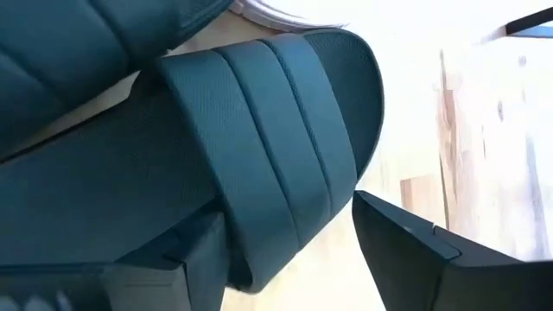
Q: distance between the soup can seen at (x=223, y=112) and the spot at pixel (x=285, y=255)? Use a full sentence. I can't tell, because I don't see any soup can.
For this image, determine the depth of the spot at pixel (x=22, y=257). Use a full sentence. The range from the camera to the spot at pixel (x=22, y=257) is 9.2 cm.
Looking at this photo, what's the depth of the spot at pixel (x=78, y=278)? Use a full sentence. The spot at pixel (x=78, y=278) has a depth from the camera of 3.4 cm.
If I'm looking through this camera, how far away is the black slide seen at (x=259, y=155)? Use a full sentence. The distance from the camera to the black slide seen at (x=259, y=155) is 9.4 cm.
